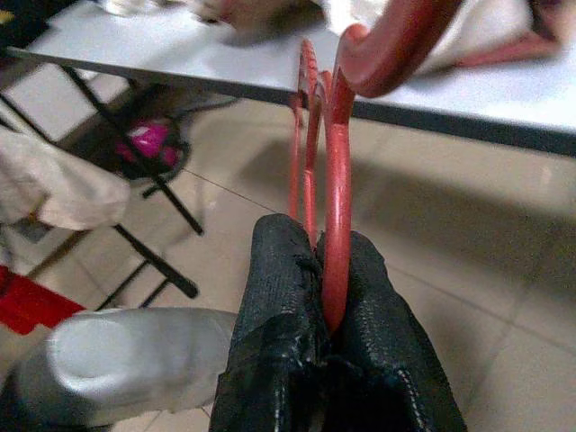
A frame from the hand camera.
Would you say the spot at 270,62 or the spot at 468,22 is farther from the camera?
spot at 270,62

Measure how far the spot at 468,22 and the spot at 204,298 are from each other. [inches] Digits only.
38.2

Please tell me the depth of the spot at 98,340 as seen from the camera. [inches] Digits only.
12.4

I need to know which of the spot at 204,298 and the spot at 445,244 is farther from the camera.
spot at 204,298

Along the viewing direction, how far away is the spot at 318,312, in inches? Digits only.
2.4

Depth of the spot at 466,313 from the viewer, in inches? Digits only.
30.8

